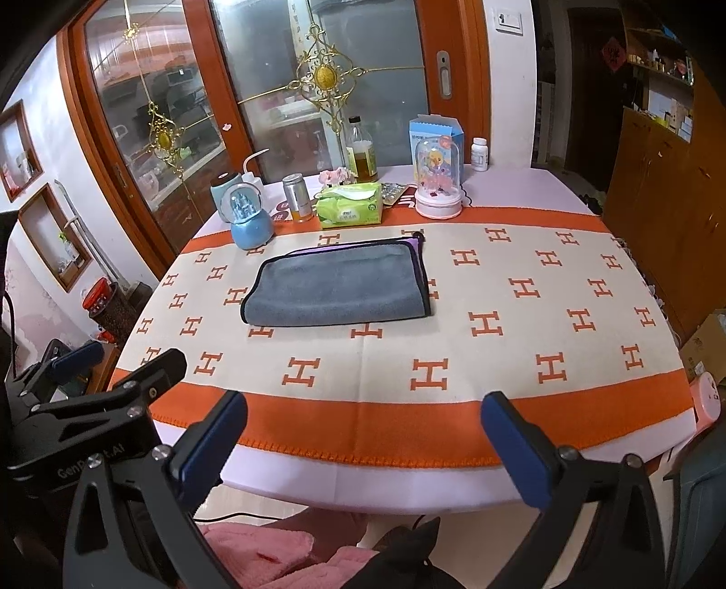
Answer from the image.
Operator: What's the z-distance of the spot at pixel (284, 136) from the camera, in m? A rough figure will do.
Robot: about 0.78 m
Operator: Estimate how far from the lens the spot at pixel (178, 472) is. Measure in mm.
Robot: about 61 mm
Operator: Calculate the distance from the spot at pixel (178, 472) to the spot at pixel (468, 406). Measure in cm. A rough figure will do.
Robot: about 31 cm
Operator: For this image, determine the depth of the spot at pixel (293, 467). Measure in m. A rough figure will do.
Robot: about 0.29 m
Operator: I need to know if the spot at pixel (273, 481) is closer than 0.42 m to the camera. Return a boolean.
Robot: true
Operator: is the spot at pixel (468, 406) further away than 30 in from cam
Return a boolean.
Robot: false
